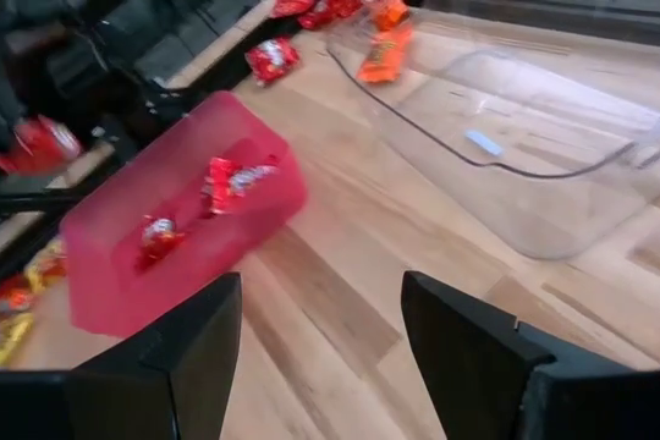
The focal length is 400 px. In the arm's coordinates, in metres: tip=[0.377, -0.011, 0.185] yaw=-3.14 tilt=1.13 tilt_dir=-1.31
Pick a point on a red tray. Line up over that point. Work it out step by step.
Red tray: pixel (120, 297)
Spot straight below the gripper: (456, 432)
Gap right in the picture ~ -0.244 m
Gap up in the picture ~ 0.116 m
Picture right, in the arm's axes = (cos(yaw), sin(yaw)) = (cos(-3.14), sin(-3.14)) = (-1.000, -0.002)
Picture up, in the arm's axes = (-sin(yaw), cos(yaw)) = (0.002, -1.000)
Move = gap right * picture right + gap up * picture up = -0.244 * (-1.000, -0.002) + 0.116 * (0.002, -1.000) = (0.244, -0.116) m
Target = tip + move = (0.377, -0.011) + (0.244, -0.116) = (0.621, -0.127) m
Distance to move = sqrt(0.244**2 + (-0.116)**2) = 0.270 m
Lined up before moving (within 0.02 m)? 0.270 >= 0.02, so no
